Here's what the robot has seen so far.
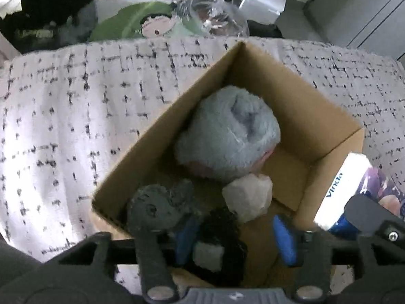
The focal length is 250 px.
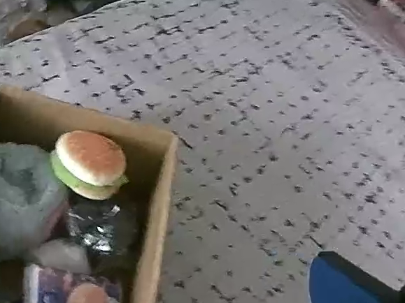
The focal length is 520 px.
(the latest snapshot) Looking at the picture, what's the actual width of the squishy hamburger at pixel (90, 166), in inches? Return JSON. {"value_in": 2.2}
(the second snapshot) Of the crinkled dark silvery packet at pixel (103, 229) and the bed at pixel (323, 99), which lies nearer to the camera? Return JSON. {"value": "crinkled dark silvery packet"}
